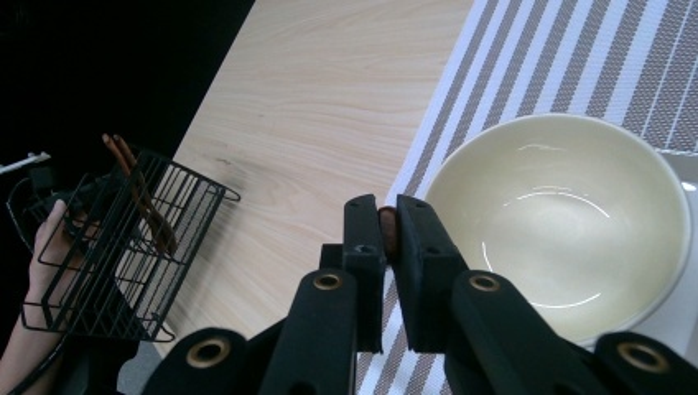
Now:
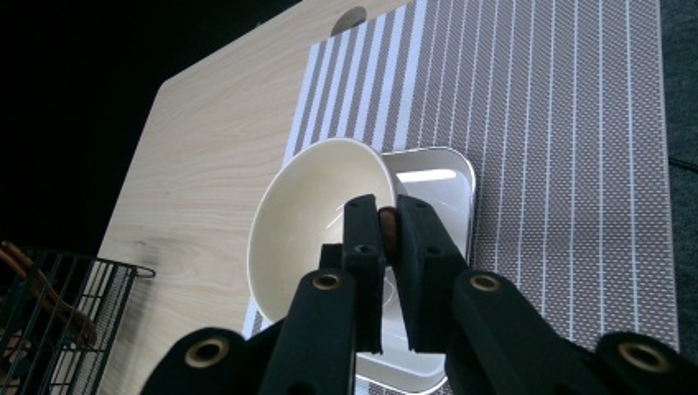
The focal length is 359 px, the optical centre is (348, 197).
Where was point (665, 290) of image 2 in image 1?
out of view
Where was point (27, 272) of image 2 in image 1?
[130, 169]
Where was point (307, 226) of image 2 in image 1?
[477, 204]
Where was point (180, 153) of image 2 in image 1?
[281, 76]
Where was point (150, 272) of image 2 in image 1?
[236, 196]
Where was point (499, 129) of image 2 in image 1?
out of view
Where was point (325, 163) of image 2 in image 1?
[535, 139]
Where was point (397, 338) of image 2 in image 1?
hidden
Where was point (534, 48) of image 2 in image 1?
out of view
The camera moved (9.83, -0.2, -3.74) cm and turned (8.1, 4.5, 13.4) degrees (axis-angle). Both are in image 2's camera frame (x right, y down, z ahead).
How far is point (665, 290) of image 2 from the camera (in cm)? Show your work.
In image 1: out of view, so can't triangulate
Estimated depth ≈ 15.9 cm
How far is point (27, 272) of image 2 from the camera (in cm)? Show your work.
In image 1: (130, 169)
Lens distortion: small
With the camera's turn undone = (130, 169) rotated by (-8.1, -4.5, -13.4) degrees = (93, 277)
Disparity in x = 93 − 27 = 66 px
Pixels from centre = 93 − 348 = -255 px
Depth = (focal length × move right − pixels from centre × move ahead) ÷ disparity = (359 × 9.83 − (-255) × (-3.74)) ÷ 66 = (3528.97 − 953.7) ÷ 66 = 2575.27 ÷ 66 = 39.0 cm
